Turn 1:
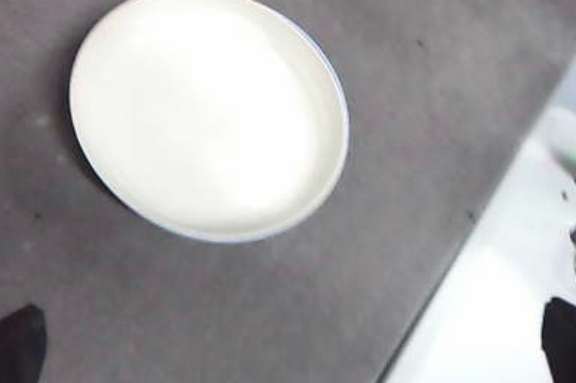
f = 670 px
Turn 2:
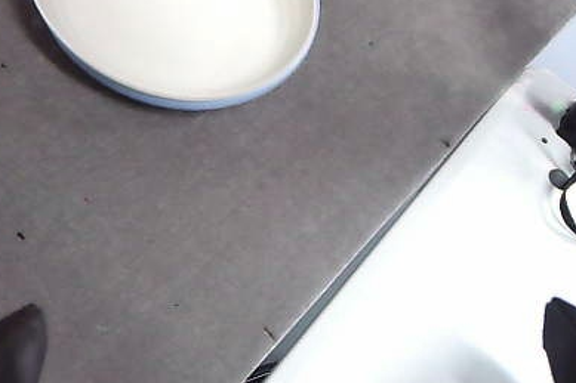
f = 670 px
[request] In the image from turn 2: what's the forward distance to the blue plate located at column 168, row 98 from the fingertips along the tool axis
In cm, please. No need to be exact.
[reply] About 34 cm along the axis.
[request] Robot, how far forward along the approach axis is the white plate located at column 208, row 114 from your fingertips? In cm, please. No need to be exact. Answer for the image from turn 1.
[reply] Estimated 38 cm.
